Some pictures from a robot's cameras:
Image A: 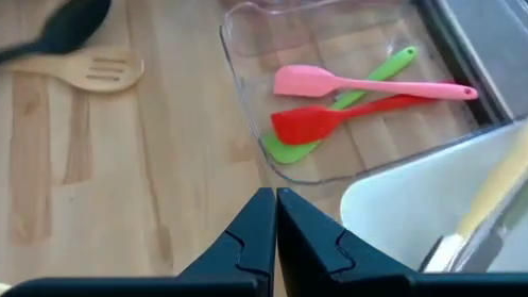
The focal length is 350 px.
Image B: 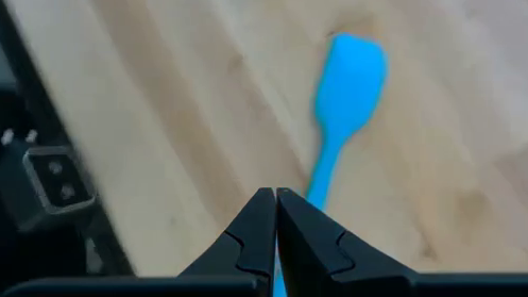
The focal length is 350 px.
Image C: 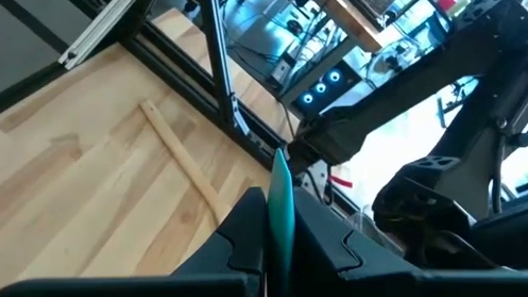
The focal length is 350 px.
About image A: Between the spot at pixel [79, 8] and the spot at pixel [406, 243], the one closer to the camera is the spot at pixel [406, 243].
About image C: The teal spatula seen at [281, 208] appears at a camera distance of 8.3 centimetres.
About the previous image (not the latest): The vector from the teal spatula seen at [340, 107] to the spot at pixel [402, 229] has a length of 8.7 centimetres.
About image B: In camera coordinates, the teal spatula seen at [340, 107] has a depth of 22.5 centimetres.
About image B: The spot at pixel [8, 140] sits 20.5 centimetres from the camera.
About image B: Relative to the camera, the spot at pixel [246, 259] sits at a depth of 6.3 centimetres.
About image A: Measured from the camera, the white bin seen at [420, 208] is 33.1 centimetres away.
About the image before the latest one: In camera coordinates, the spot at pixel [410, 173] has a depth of 22.5 centimetres.
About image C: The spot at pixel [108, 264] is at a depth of 37.5 centimetres.
